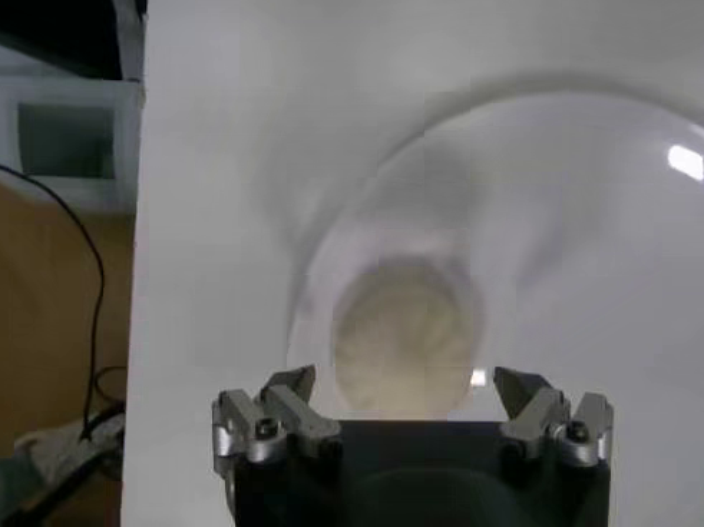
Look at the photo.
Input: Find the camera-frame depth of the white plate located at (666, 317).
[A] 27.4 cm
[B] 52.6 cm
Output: A
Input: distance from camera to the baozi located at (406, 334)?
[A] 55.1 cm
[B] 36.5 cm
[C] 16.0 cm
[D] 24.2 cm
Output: D
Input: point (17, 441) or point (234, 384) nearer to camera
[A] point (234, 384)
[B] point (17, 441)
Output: A
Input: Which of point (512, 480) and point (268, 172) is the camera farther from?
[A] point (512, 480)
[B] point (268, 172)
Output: B
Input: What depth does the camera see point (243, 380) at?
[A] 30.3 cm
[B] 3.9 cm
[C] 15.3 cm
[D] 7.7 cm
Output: A
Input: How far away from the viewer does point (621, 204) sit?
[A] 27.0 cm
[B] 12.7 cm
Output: A
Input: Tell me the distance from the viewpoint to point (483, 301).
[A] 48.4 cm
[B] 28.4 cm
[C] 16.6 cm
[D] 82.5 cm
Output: B
